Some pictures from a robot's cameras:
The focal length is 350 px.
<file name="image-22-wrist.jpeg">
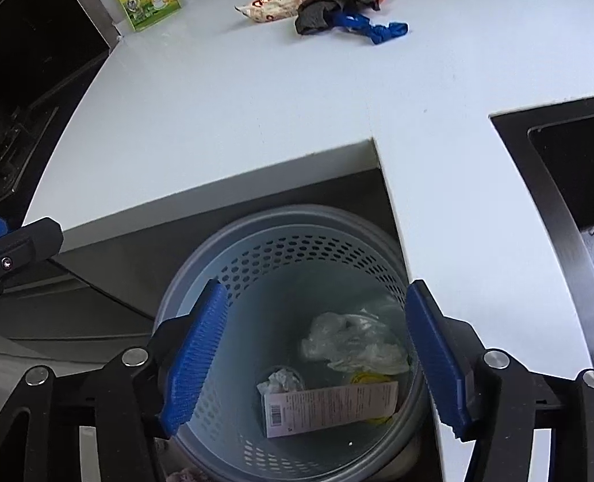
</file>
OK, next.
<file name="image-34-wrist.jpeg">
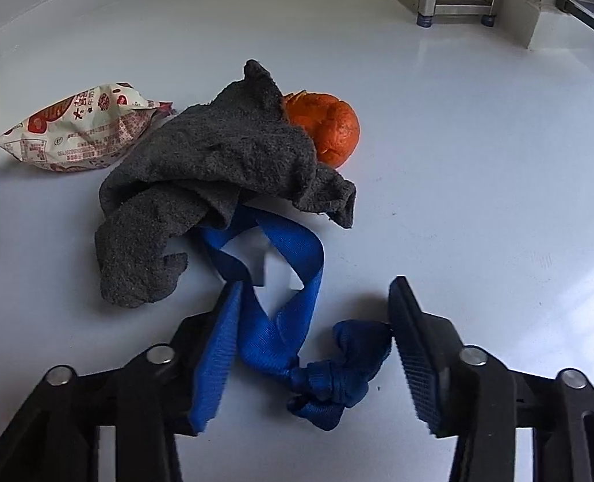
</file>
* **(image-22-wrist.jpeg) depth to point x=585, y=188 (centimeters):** 27
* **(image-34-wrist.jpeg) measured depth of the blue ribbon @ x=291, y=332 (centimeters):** 12
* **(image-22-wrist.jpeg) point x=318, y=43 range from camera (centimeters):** 35
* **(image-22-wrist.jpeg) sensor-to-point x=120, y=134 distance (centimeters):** 40
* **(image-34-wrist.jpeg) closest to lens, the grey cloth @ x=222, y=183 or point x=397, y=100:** grey cloth @ x=222, y=183
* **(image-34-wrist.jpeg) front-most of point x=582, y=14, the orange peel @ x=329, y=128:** orange peel @ x=329, y=128
